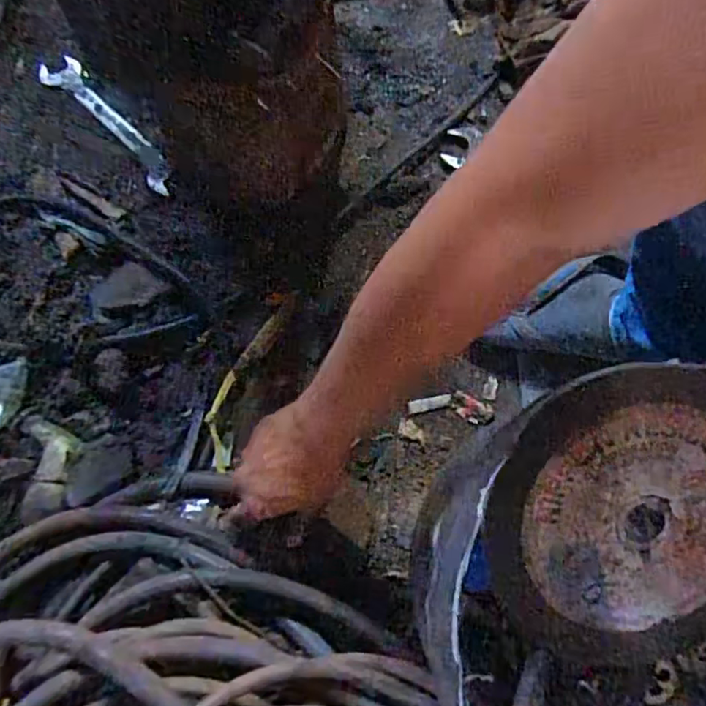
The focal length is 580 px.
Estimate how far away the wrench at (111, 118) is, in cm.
66.3
